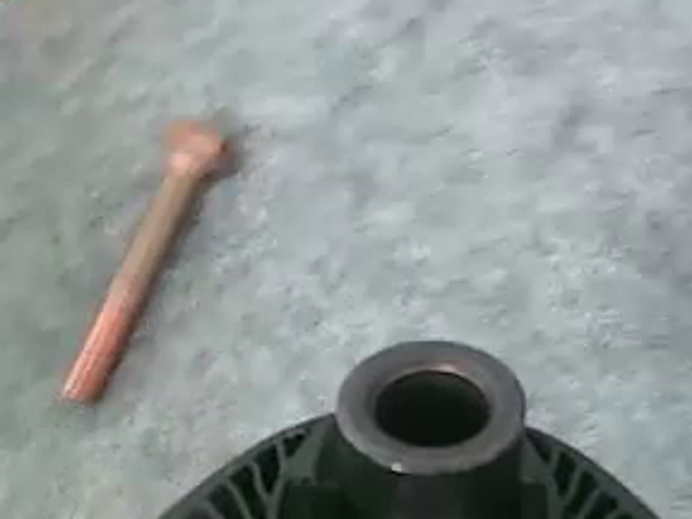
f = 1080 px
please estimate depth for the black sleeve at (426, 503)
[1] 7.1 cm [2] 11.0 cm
[2]
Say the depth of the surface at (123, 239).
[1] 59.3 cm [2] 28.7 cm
[2]
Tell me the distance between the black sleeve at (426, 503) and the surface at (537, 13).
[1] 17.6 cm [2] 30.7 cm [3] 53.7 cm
[1]
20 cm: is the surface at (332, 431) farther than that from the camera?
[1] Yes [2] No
[2]
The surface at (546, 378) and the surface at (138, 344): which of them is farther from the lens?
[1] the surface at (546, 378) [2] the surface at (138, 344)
[2]
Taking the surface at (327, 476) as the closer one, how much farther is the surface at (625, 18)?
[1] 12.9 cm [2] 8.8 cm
[1]
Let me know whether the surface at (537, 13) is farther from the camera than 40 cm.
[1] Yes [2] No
[2]
